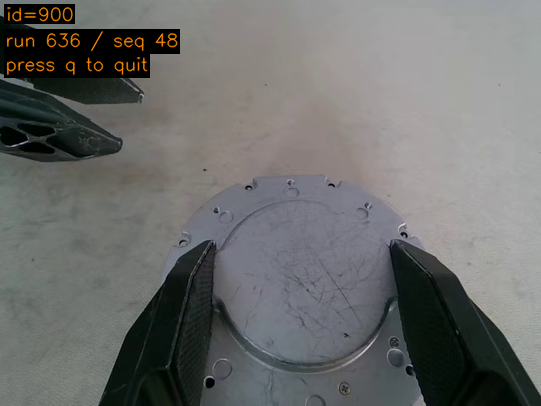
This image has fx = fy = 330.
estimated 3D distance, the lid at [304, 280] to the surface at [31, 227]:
127 mm.
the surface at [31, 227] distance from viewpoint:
147 mm.
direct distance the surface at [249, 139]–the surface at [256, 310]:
102 mm.
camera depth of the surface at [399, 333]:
92 mm.
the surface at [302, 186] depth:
122 mm.
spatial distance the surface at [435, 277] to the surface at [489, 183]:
102 mm.
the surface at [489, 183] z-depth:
154 mm.
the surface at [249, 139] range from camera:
173 mm.
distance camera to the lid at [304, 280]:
98 mm.
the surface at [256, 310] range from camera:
93 mm.
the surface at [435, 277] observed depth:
78 mm.
